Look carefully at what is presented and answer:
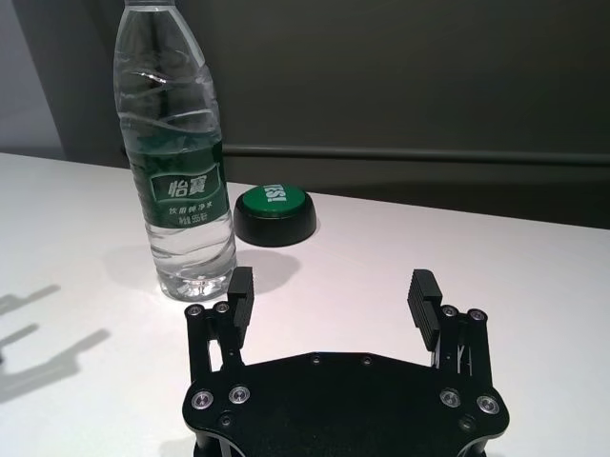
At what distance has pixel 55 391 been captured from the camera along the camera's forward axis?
21.8 cm

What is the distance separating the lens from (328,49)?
2.546 ft

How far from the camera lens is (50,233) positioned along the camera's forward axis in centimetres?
37.6

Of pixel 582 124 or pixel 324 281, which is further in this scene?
pixel 582 124

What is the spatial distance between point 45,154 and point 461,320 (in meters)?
0.66

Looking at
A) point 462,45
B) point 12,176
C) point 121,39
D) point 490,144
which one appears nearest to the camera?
point 121,39

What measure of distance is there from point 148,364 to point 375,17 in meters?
0.75

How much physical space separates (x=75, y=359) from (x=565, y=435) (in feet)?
0.95

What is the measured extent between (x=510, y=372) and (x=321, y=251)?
17.6 cm

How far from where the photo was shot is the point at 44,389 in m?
0.22

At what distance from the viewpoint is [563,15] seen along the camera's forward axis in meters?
0.70

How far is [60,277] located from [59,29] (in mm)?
443

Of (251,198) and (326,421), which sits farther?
(251,198)

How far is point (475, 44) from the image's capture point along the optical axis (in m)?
0.74

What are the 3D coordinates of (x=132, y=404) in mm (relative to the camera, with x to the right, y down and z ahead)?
(-99, 98, 212)

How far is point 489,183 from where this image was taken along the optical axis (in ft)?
2.92

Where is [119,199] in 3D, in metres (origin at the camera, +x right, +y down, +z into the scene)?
(-0.223, -0.039, 0.444)

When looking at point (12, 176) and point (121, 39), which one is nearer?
point (121, 39)

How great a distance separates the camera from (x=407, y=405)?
97 millimetres

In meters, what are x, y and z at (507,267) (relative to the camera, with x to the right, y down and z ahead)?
(0.174, 0.030, 0.325)

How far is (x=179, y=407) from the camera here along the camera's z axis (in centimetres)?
21.0

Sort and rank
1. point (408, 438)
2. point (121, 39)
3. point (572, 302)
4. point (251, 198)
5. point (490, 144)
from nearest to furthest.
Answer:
point (408, 438), point (121, 39), point (572, 302), point (251, 198), point (490, 144)

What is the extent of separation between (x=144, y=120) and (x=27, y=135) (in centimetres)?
49.5
